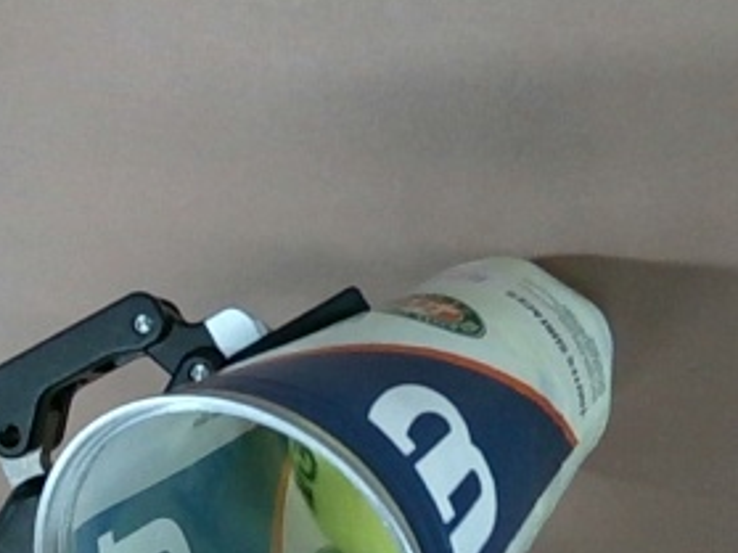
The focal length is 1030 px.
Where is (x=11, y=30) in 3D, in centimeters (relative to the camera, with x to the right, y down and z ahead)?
(-16.2, -11.1, 45.6)

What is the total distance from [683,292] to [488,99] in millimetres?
88

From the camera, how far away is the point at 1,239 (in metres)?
0.489

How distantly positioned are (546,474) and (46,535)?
0.362 feet

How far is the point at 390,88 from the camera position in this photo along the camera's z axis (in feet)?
1.193

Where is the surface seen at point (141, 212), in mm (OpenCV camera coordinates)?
(-98, -27, 437)

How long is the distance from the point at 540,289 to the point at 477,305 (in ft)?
0.162

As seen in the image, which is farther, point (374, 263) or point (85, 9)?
point (85, 9)

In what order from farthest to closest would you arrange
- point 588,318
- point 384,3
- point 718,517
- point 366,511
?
1. point 384,3
2. point 718,517
3. point 588,318
4. point 366,511

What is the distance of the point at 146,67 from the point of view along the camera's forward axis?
41.9cm

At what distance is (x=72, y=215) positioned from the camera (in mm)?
459

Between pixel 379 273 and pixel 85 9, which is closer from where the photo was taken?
pixel 379 273

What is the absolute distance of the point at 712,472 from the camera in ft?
1.090

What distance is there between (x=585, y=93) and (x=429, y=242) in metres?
0.075

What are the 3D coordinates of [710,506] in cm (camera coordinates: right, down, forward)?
(10.9, 7.4, 33.5)

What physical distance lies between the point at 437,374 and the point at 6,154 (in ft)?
1.116

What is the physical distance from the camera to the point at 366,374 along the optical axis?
186 mm

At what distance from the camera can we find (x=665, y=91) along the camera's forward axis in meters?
0.317

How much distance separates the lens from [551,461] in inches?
9.29

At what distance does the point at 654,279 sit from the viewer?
330 millimetres

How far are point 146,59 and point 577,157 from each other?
18.5 cm

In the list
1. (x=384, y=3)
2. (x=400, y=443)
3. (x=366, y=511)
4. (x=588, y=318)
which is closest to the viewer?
(x=400, y=443)

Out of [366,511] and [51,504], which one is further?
[366,511]
